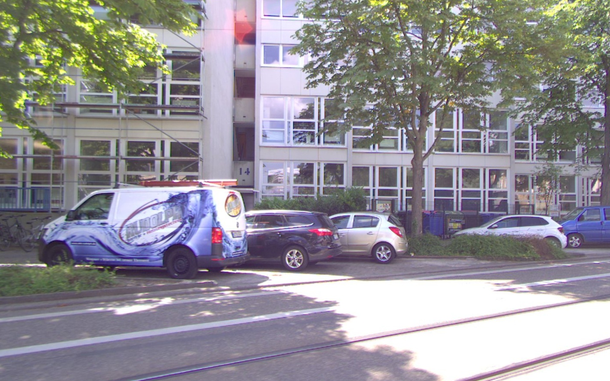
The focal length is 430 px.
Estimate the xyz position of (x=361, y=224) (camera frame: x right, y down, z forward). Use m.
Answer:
(1.68, 0.96, 12.51)

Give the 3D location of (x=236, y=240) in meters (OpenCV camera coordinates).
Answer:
(-1.57, 1.10, 9.70)

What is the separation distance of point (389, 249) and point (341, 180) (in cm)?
1329

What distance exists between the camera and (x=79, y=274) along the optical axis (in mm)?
7559

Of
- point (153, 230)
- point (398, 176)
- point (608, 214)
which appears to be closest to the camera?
point (153, 230)

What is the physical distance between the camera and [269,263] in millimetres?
11426

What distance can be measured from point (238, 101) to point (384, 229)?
16.3 meters

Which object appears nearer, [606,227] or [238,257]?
[238,257]

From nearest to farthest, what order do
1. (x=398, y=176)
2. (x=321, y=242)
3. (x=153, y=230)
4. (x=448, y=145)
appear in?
(x=153, y=230) → (x=321, y=242) → (x=398, y=176) → (x=448, y=145)

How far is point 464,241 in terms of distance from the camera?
14.0 m

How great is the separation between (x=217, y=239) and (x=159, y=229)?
1.25 m

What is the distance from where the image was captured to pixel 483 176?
1084 inches

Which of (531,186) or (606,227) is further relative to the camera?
(531,186)

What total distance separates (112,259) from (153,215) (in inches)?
52.9

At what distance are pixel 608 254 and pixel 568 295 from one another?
8801mm

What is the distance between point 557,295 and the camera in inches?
286

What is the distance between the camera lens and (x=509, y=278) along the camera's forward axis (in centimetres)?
911

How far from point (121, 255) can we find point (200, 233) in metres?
1.84

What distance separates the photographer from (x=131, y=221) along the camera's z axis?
30.1 ft

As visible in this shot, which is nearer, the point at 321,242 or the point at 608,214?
the point at 321,242

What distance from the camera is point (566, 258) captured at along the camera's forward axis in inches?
510

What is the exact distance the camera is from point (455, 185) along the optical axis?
90.1 ft

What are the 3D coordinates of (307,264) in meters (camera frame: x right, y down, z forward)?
(0.06, 1.87, 11.11)
